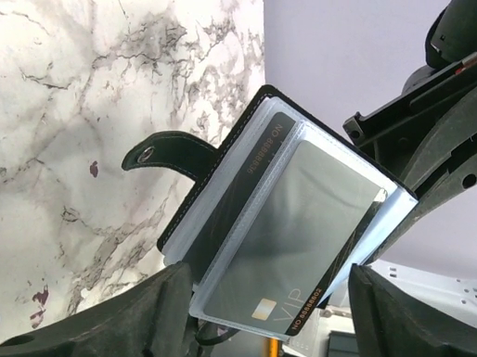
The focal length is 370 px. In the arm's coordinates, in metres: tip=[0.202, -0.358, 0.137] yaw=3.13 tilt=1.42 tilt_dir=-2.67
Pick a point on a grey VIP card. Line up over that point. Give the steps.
Grey VIP card: pixel (282, 250)
Going straight down, the gripper lands at: (217, 268)
Offset right in the image ≈ 0.013 m
Offset up in the image ≈ 0.003 m
Image right, in the arm's axes = (cos(yaw), sin(yaw)) = (cos(3.13), sin(3.13)) = (-1.000, 0.012)
Image up, in the arm's axes = (-sin(yaw), cos(yaw)) = (-0.012, -1.000)
Move = offset right × image right + offset up × image up = 0.013 × (-1.000, 0.012) + 0.003 × (-0.012, -1.000) = (-0.013, -0.003) m
Target = tip + move = (0.202, -0.358) + (-0.013, -0.003) = (0.189, -0.361) m
Length of the move = √((-0.013)² + (-0.003)²) = 0.013 m
Lined up to begin with (within 0.02 m)? 0.013 < 0.02, so yes
